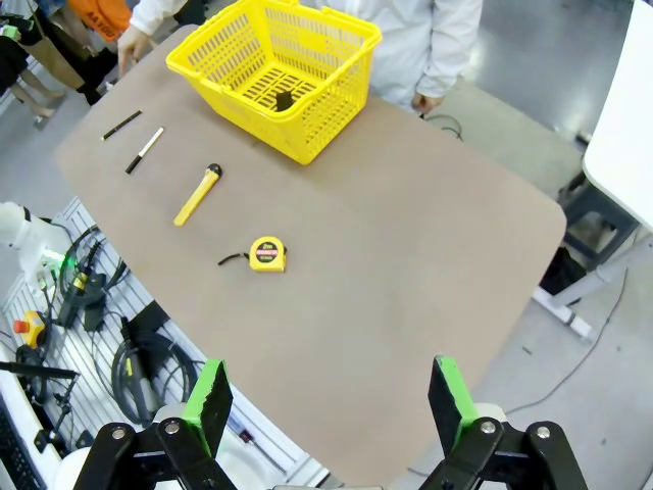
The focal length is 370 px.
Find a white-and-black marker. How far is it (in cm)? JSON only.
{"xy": [144, 150], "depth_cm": 76.9}
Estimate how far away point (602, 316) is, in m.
1.308
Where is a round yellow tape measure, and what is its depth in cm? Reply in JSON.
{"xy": [267, 254], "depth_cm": 61.0}
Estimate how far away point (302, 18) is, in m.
0.625
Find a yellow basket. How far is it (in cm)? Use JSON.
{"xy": [277, 75], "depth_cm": 78.3}
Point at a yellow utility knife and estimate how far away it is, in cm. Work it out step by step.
Position in the image: (199, 195)
Opposite edges: (179, 225), (218, 165)
Span in pixels = sqrt((218 - 179)**2 + (225 - 165)**2) = 72 px
Physical span ~ 14.1 cm
Depth = focal length * physical span / span in pixels = 370 * 14.1 / 72 = 72.5 cm
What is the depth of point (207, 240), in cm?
66.4
